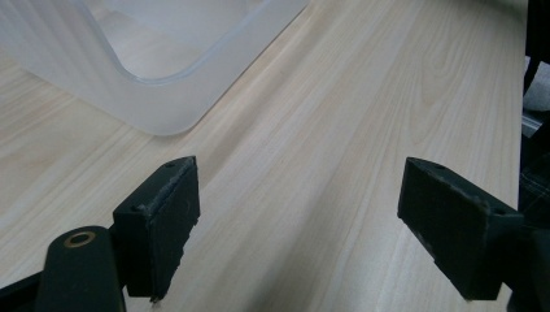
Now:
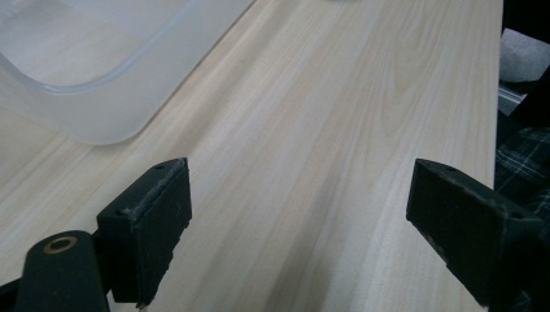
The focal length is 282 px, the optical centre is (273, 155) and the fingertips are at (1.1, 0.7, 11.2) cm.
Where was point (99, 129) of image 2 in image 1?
[164, 119]
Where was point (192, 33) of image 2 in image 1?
[245, 43]
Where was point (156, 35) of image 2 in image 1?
[220, 42]
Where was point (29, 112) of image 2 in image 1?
[106, 102]
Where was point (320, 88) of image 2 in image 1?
[353, 98]
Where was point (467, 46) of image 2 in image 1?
[491, 67]
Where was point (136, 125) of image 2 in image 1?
[191, 120]
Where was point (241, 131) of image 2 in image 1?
[281, 132]
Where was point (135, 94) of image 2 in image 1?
[197, 91]
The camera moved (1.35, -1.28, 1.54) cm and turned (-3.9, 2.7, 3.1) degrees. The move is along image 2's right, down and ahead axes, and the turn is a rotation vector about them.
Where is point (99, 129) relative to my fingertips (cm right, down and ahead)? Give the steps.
Match in image 1: (164, 119)
Lens distortion: small
Corrected for the turn = (164, 119) rotated by (3.9, -2.7, -3.1) degrees = (145, 105)
Shift in x = 145 - 99 = 46 px
Pixels from centre = 145 - 273 = -128 px
Depth = (focal length * move right - pixels from centre * move ahead) / shift = (282 * 1.35 - (-128) * 1.54) / 46 = (380.7 - (-197.12)) / 46 = 577.82 / 46 = 12.6 cm
Right of the camera = (x - centre x) * depth / focal length = (99 - 273) * 12.6 / 282 = -7.8 cm
Down from the camera = (y - centre y) * depth / focal length = (129 - 155) * 12.6 / 282 = -1.2 cm
From the fingertips = (right, down, depth) - fingertips = (-7.8, -1.2, 12.6) - (1.1, 0.7, 11.2) = (-8.9, -1.9, 1.4) cm
Between the fingers? no
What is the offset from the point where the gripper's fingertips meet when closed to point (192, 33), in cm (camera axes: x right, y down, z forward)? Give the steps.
Match in image 1: (245, 43)
Lens distortion: small
Corrected for the turn = (245, 43) rotated by (3.9, -2.7, -3.1) degrees = (224, 21)
Shift in x = 224 - 192 = 32 px
Pixels from centre = 224 - 273 = -49 px
Depth = (focal length * move right - pixels from centre * move ahead) / shift = (282 * 1.35 - (-49) * 1.54) / 32 = (380.7 - (-75.46)) / 32 = 456.16 / 32 = 14.3 cm
Right of the camera = (x - centre x) * depth / focal length = (192 - 273) * 14.3 / 282 = -4.1 cm
Down from the camera = (y - centre y) * depth / focal length = (33 - 155) * 14.3 / 282 = -6.2 cm
From the fingertips = (right, down, depth) - fingertips = (-4.1, -6.2, 14.3) - (1.1, 0.7, 11.2) = (-5.2, -6.9, 3.1) cm
Between the fingers? no
